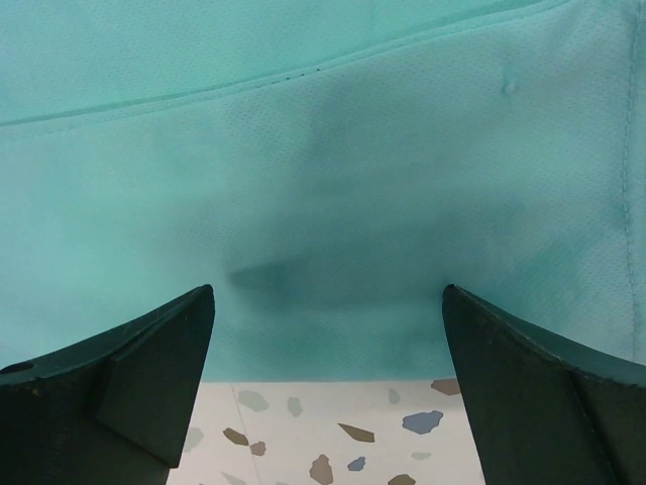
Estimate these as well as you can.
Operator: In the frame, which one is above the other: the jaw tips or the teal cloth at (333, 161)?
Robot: In the frame, the teal cloth at (333, 161) is above the jaw tips.
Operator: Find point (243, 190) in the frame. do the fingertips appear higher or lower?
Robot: In the frame, the fingertips appear lower than point (243, 190).
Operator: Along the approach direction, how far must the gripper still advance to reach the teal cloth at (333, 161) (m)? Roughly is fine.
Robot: 0.03 meters more.
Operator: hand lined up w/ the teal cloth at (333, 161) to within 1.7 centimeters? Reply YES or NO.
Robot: NO
